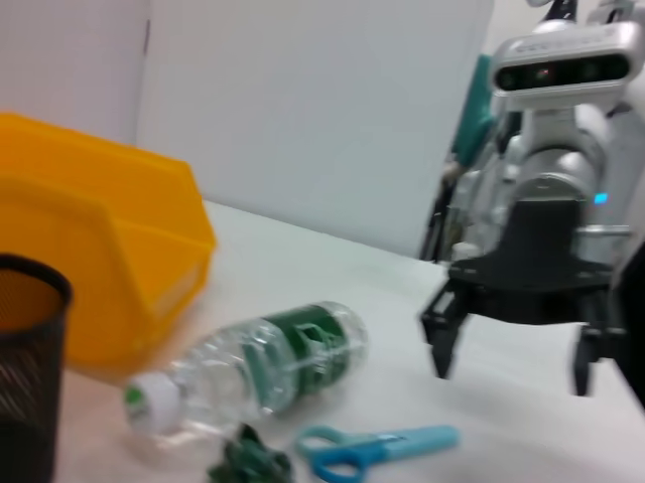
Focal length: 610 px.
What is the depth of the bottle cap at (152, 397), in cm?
32.5
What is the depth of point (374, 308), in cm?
60.7
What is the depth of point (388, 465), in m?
0.39
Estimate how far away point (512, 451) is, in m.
0.43
